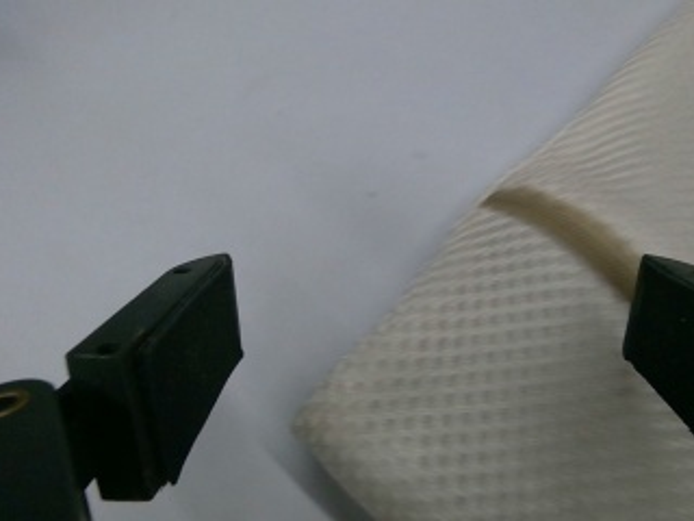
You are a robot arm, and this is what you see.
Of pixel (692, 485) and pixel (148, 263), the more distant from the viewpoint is pixel (148, 263).
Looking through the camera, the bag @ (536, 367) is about 123 mm away.
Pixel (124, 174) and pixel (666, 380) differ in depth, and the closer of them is pixel (666, 380).
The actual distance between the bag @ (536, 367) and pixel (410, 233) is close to 55 mm.
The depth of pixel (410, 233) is 148 mm.
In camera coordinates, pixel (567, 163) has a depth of 155 mm.
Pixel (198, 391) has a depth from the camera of 85 mm.
